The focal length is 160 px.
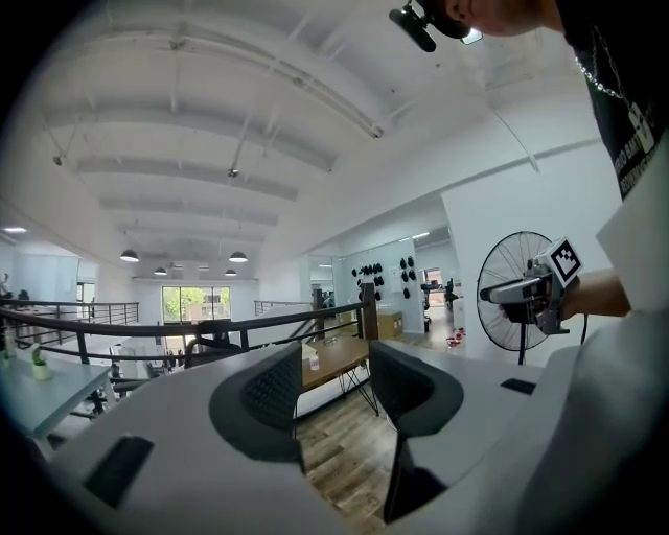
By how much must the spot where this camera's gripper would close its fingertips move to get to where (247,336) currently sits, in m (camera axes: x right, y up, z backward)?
(-0.740, -0.533, -1.037)

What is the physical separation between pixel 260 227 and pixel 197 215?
205.3 cm

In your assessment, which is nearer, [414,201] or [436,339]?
[414,201]

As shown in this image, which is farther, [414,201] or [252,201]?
[252,201]

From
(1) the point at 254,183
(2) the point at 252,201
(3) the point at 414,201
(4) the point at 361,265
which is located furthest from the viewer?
(4) the point at 361,265

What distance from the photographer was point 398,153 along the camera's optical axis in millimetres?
1730

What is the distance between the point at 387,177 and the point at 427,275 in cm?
600.3

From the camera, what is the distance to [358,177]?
2.290m

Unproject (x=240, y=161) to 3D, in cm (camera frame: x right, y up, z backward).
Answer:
(-180.5, 200.9, -242.3)

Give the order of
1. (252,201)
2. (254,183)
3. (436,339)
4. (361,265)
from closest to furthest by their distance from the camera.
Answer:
(436,339)
(254,183)
(252,201)
(361,265)

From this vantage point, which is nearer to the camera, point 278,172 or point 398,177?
point 398,177

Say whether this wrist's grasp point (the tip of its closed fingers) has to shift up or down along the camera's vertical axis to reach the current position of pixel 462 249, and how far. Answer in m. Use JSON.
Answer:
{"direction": "up", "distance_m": 0.221}

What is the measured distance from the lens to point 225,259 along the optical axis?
5.426 metres

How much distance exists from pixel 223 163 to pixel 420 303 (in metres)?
5.145

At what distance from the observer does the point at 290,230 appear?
13.428ft

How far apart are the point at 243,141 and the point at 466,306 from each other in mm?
3524

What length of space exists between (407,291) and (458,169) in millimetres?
2950

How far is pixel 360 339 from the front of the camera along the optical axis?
1395 millimetres

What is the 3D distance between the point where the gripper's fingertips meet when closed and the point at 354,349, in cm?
121.1

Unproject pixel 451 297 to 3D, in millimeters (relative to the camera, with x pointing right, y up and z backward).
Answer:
(4113, -1104, -4857)

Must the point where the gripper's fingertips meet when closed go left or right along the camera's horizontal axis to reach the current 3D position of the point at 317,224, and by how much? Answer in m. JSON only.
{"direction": "left", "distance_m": 0.376}

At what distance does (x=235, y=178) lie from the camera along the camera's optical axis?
2.836m

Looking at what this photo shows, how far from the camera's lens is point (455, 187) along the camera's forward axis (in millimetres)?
1312

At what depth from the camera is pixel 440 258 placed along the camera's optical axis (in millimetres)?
6113

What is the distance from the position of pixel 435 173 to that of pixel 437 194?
0.765 ft

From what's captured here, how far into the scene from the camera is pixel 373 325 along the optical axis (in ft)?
7.018

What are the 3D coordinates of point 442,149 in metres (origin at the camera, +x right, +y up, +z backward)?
(1.177, 1.285, -1.305)
